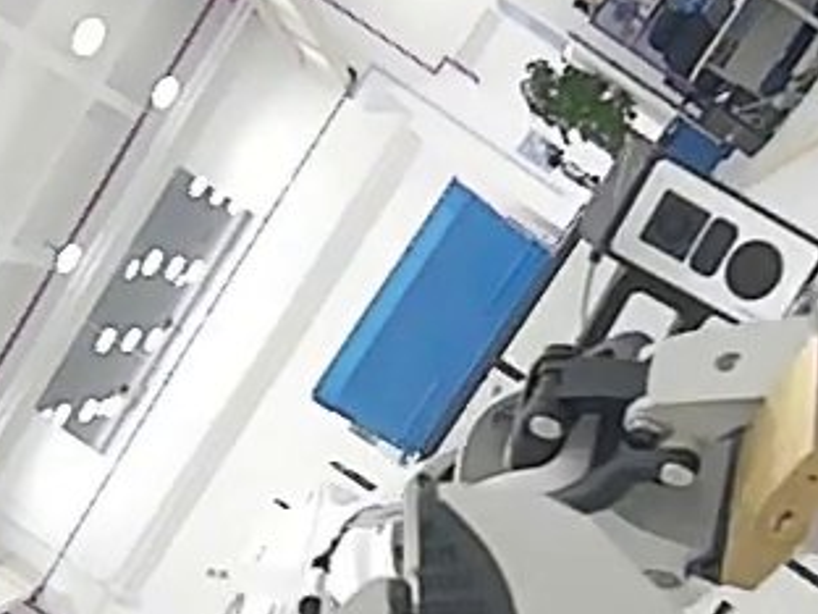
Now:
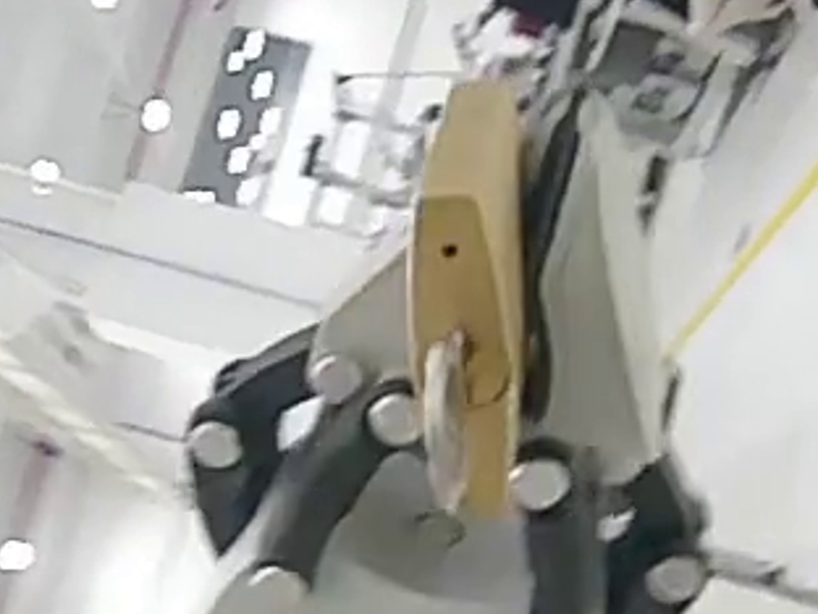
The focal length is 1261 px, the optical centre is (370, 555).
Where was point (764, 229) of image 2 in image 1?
out of view
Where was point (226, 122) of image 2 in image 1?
out of view
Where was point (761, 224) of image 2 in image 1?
out of view
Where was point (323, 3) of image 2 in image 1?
out of view
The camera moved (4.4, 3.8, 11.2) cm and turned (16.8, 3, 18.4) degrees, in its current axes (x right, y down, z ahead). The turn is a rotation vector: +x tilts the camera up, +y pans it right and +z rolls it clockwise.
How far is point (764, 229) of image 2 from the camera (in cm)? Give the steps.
Match in image 1: out of view, so can't triangulate
Depth ≈ 409.8 cm
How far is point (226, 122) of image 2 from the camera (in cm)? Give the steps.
Match in image 1: out of view, so can't triangulate
Depth ≈ 586.7 cm
